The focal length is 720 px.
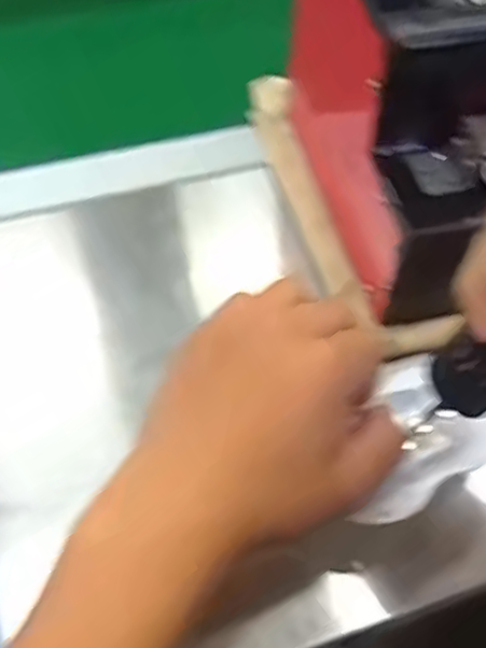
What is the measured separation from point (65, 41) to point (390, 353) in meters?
0.381

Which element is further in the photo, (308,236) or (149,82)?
(149,82)

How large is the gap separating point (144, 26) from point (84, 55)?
0.058m

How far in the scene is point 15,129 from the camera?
621 mm

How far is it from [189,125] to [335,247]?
0.670 feet

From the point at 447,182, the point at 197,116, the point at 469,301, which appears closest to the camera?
the point at 469,301

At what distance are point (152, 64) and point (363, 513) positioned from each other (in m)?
0.410

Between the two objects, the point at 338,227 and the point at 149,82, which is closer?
the point at 338,227

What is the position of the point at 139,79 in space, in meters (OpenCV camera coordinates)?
(-0.080, -0.192, 0.586)

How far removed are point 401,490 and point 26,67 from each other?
0.473 meters

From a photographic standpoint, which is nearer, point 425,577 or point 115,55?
point 425,577

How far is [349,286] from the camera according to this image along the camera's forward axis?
41.7 centimetres

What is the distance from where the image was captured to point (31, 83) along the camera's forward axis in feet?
2.003

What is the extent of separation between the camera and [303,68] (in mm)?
457

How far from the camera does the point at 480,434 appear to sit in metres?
0.335

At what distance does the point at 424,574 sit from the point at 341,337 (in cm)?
20.7

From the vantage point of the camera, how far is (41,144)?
620 mm

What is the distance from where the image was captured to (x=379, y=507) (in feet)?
1.012

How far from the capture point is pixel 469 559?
40.7 cm

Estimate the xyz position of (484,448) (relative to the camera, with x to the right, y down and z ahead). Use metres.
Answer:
(0.114, 0.059, 0.332)

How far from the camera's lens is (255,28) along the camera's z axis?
1.714ft

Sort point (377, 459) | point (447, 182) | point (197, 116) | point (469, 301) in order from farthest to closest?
point (197, 116) > point (447, 182) > point (377, 459) > point (469, 301)

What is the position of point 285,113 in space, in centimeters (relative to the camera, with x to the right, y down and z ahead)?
(2.8, -13.8, 48.4)
